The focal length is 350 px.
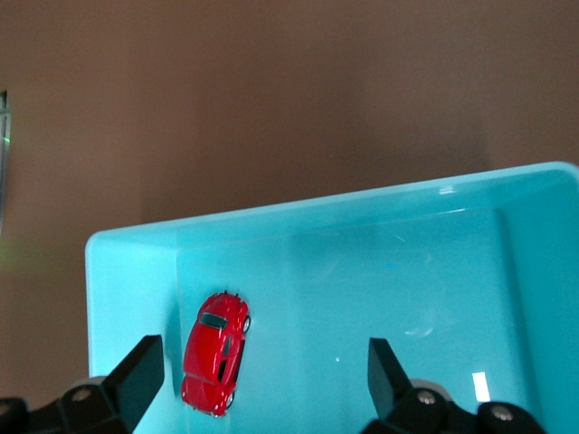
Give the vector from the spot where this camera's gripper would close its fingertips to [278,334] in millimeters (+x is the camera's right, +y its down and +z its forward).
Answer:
(0, 34, 119)

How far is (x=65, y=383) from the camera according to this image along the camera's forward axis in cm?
32.8

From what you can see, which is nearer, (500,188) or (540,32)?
(500,188)

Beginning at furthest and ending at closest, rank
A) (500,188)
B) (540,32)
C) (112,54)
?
(112,54), (540,32), (500,188)

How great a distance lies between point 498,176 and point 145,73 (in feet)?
1.062

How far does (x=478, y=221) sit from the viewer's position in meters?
0.251

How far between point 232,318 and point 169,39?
272mm

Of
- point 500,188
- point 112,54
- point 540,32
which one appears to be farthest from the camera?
point 112,54

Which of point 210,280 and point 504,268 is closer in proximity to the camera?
point 504,268

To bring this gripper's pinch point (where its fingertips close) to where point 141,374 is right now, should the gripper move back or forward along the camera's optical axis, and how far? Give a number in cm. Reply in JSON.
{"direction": "back", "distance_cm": 3.6}

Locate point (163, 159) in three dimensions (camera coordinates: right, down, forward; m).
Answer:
(-0.121, -0.055, 0.329)

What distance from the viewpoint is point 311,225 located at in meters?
0.258

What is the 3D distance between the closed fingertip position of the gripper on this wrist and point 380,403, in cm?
5.8

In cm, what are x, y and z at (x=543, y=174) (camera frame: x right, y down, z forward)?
(12.9, -2.3, 17.7)

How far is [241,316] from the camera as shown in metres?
0.274

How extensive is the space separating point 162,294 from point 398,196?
0.200m

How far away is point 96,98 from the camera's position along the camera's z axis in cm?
35.7

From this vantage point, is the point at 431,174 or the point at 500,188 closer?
the point at 500,188

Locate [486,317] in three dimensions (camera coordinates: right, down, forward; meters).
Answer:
(0.137, 0.070, 0.245)

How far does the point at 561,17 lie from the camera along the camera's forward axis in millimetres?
248

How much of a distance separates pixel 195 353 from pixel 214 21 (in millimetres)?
296

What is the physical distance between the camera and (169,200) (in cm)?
32.2

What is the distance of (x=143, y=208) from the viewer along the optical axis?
1.080 ft

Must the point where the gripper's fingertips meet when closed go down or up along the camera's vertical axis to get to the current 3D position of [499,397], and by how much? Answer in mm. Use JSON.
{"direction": "down", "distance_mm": 63}

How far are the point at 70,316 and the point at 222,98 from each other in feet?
0.844

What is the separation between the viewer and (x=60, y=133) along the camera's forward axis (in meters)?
0.365
